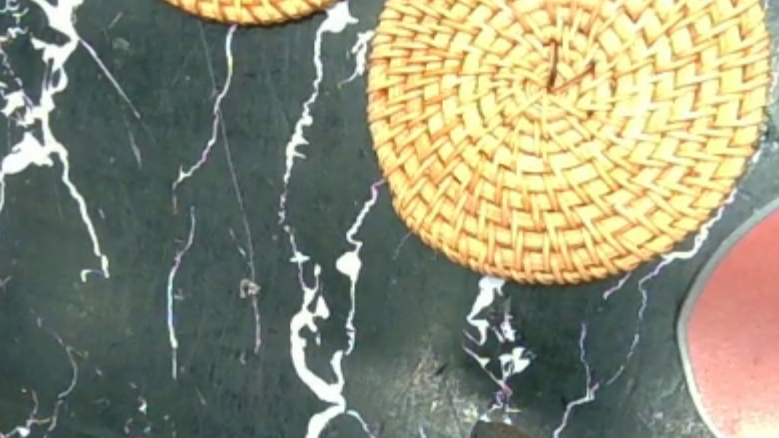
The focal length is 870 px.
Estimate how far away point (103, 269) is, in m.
0.278
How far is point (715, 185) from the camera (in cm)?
20.9
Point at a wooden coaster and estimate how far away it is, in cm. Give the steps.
Pixel: (567, 83)
Endpoints: (369, 81), (769, 81)
Apparent size = 769 − 369 = 400 px
Actual size ≈ 9.6 cm
Depth = focal length × actual size ÷ apparent size = 870 × 9.6 ÷ 400 = 20.9 cm
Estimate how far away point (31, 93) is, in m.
0.276
